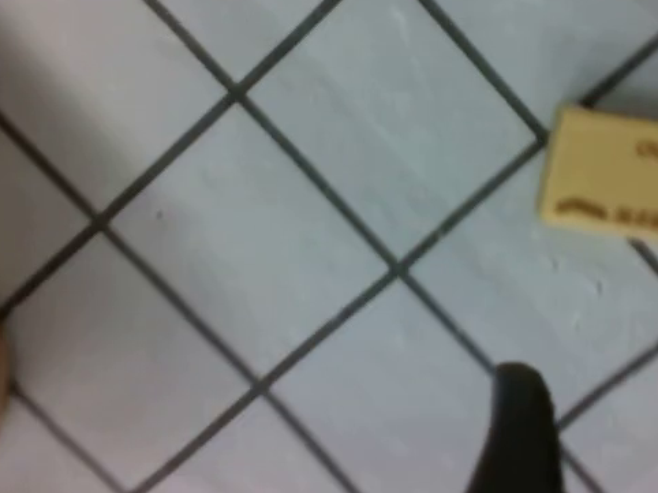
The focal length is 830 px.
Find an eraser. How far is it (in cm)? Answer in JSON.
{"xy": [635, 175], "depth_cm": 17.4}
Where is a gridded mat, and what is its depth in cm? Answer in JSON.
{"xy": [311, 133], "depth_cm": 17.8}
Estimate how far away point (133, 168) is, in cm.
18.0
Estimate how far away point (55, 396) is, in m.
0.189
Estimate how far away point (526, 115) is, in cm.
17.7
